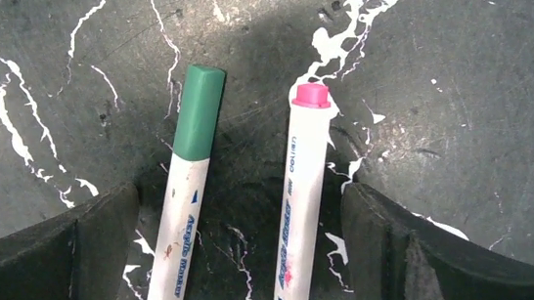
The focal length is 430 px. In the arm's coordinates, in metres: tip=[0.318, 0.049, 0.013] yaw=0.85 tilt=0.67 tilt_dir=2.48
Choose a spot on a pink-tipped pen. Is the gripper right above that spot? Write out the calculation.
Pink-tipped pen: at (298, 217)
Spot straight below the gripper: (238, 189)
Error right in the picture ≈ 0.021 m
Error up in the picture ≈ -0.007 m
Picture right, in the arm's axes = (cos(yaw), sin(yaw)) = (cos(0.85), sin(0.85)) = (0.660, 0.751)
Picture up, in the arm's axes = (-sin(yaw), cos(yaw)) = (-0.751, 0.660)
Move = error right × picture right + error up × picture up = 0.021 × (0.660, 0.751) + (-0.007) × (-0.751, 0.660) = (0.019, 0.011) m
New position = tip + move = (0.318, 0.049) + (0.019, 0.011) = (0.337, 0.060) m
Distance to move = √(0.019² + 0.011²) = 0.022 m
Lined up (within 0.02 m)? 0.022 ≥ 0.02, so no
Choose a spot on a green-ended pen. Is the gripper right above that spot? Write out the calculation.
Green-ended pen: at (184, 207)
Spot straight below the gripper: (238, 189)
Error right in the picture ≈ -0.018 m
Error up in the picture ≈ -0.004 m
Picture right, in the arm's axes = (cos(yaw), sin(yaw)) = (cos(0.85), sin(0.85)) = (0.660, 0.751)
Picture up, in the arm's axes = (-sin(yaw), cos(yaw)) = (-0.751, 0.660)
Move = error right × picture right + error up × picture up = -0.018 × (0.660, 0.751) + (-0.004) × (-0.751, 0.660) = (-0.009, -0.016) m
New position = tip + move = (0.318, 0.049) + (-0.009, -0.016) = (0.309, 0.033) m
Distance to move = √((-0.009)² + (-0.016)²) = 0.018 m
Lined up (within 0.02 m)? 0.018 < 0.02, so yes
